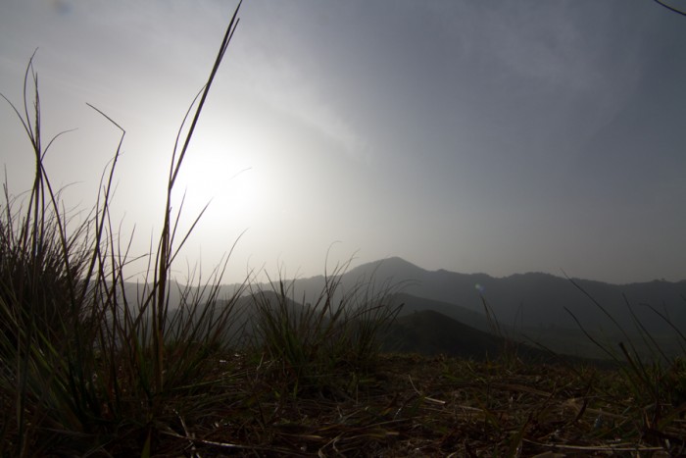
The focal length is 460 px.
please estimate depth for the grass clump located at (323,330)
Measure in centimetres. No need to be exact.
157 cm
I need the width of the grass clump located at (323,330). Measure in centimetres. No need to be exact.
50 cm
